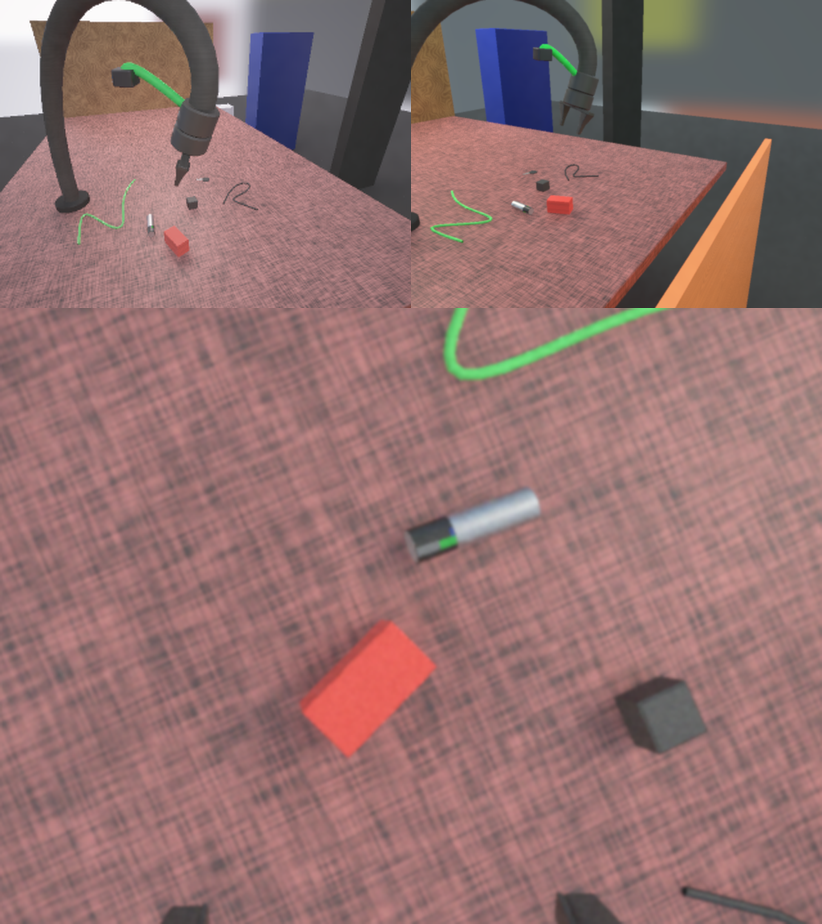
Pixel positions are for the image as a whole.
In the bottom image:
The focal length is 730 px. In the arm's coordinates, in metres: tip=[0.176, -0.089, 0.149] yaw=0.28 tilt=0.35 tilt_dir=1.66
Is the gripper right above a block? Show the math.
Block: pixel (367, 686)
Going straight down, the gripper lands at: (319, 732)
Error right in the image ≈ 0.021 m
Error up in the image ≈ 0.026 m
Image right, in the arm's axes = (cos(yaw), sin(yaw)) = (cos(0.28), sin(0.28)) = (0.961, 0.276)
Image up, in the arm's axes = (-sin(yaw), cos(yaw)) = (-0.276, 0.961)
Move = error right * image right + error up * image up = 0.021 * (0.961, 0.276) + 0.026 * (-0.276, 0.961) = (0.013, 0.031) m
Target = tip + move = (0.176, -0.089) + (0.013, 0.031) = (0.189, -0.058) m
Distance to move = sqrt(0.013^2 + 0.031^2) = 0.034 m
Lined up (within 0.02 m)? 0.034 >= 0.02, so no
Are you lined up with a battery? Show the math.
Battery: pixel (471, 524)
Going straight down, the gripper lands at: (319, 732)
Error right in the image ≈ 0.077 m
Error up in the image ≈ 0.100 m
Image right, in the arm's axes = (cos(yaw), sin(yaw)) = (cos(0.28), sin(0.28)) = (0.961, 0.276)
Image up, in the arm's axes = (-sin(yaw), cos(yaw)) = (-0.276, 0.961)
Move = error right * image right + error up * image up = 0.077 * (0.961, 0.276) + 0.100 * (-0.276, 0.961) = (0.046, 0.117) m
Target = tip + move = (0.176, -0.089) + (0.046, 0.117) = (0.222, 0.028) m
Distance to move = sqrt(0.046^2 + 0.117^2) = 0.126 m
Lined up (within 0.02 m)? 0.126 >= 0.02, so no
